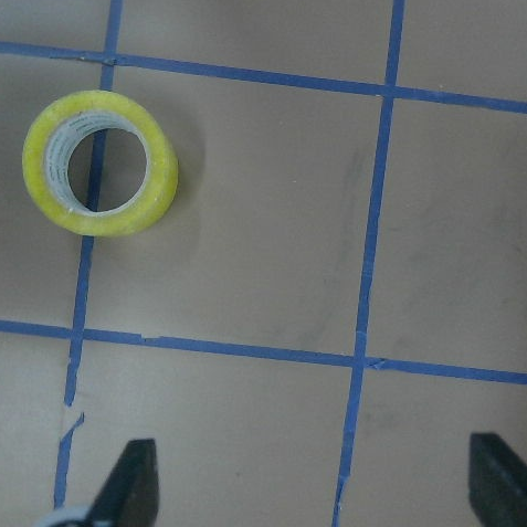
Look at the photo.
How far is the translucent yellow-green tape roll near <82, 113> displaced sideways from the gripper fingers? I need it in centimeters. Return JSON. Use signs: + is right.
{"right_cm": -15.7}
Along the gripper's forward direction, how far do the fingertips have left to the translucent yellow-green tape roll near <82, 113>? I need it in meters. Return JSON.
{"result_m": 0.242}
